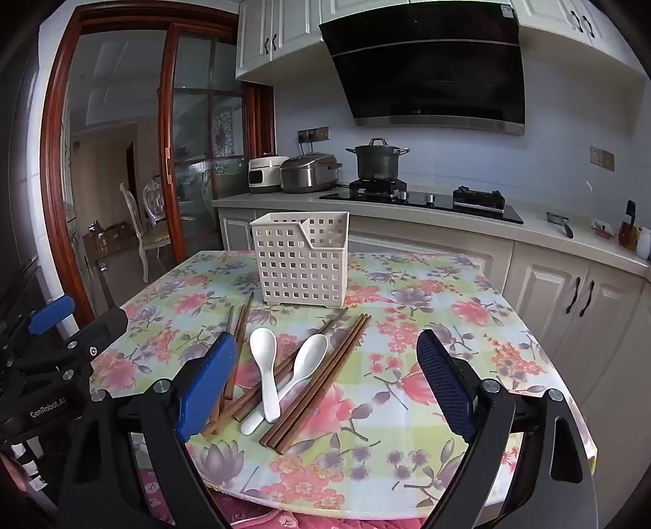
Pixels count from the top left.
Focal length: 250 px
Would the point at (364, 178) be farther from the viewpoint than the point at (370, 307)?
yes
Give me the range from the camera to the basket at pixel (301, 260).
39.4 cm
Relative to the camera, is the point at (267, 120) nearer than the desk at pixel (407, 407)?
no
